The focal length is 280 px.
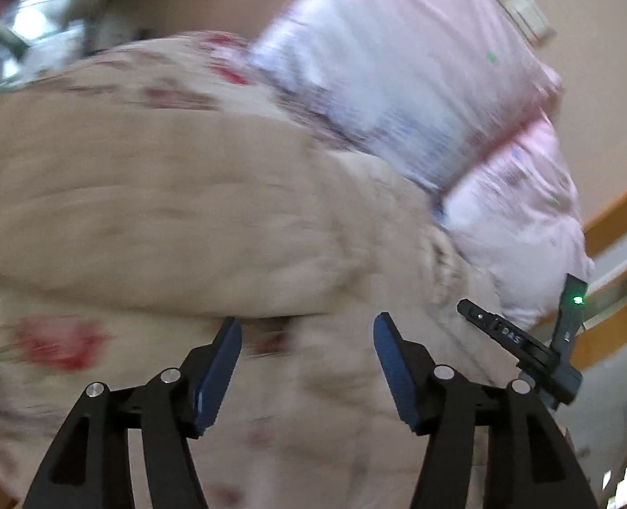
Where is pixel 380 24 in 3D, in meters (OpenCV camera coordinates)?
(0.092, -0.306, 0.265)

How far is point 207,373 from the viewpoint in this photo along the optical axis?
0.246ft

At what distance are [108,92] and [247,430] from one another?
0.279m

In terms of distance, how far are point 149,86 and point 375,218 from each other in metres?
0.277

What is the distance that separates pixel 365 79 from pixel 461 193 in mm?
245

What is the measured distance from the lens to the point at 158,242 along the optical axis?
13.6cm

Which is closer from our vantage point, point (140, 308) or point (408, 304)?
point (140, 308)

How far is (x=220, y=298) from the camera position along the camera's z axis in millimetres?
145

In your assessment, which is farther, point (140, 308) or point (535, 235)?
point (535, 235)

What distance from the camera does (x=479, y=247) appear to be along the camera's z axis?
42.8 cm

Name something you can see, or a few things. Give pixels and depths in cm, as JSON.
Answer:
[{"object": "broad beige mass", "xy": [141, 210], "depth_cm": 14.1}]

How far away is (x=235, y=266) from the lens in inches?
6.19

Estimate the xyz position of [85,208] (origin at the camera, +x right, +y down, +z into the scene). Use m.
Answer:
(-0.135, -0.027, 0.121)

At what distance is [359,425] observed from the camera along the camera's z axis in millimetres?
155

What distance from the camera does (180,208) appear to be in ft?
0.501

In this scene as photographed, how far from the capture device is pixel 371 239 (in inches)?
10.68

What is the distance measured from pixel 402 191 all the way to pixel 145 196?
0.298 metres

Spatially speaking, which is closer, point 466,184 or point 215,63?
point 215,63
